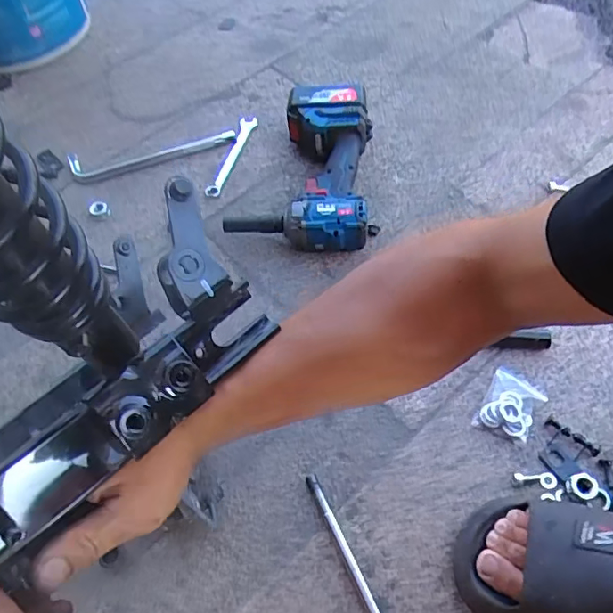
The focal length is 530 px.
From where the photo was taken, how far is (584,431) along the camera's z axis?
56.1 cm

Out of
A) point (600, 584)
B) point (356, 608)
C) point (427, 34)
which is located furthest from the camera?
point (427, 34)

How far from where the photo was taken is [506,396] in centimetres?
57.6

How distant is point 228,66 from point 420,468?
2.312ft

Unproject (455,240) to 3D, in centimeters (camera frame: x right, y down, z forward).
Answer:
(9.1, -4.0, 32.5)

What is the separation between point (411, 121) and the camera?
802 millimetres

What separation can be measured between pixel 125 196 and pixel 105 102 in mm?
199

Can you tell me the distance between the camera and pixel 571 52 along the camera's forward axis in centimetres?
85.1

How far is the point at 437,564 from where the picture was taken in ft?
1.67

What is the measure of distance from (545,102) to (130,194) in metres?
0.63

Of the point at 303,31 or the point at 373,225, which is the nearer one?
the point at 373,225

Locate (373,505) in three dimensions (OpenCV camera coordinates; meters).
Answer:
(0.068, 0.201, 0.539)

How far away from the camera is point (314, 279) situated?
682 mm

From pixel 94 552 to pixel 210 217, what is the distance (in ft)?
1.73

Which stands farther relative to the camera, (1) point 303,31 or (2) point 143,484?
(1) point 303,31

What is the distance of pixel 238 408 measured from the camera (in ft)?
1.08

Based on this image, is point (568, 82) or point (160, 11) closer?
point (568, 82)

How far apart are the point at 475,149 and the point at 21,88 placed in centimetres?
74.1

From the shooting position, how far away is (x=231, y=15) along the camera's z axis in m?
0.96

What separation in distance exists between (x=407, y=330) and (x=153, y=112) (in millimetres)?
683

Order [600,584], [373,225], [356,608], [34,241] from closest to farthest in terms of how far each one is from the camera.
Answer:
[34,241] → [600,584] → [356,608] → [373,225]

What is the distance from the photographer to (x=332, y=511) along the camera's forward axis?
53.5 cm

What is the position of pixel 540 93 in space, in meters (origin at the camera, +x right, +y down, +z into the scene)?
(0.353, -0.321, 0.806)
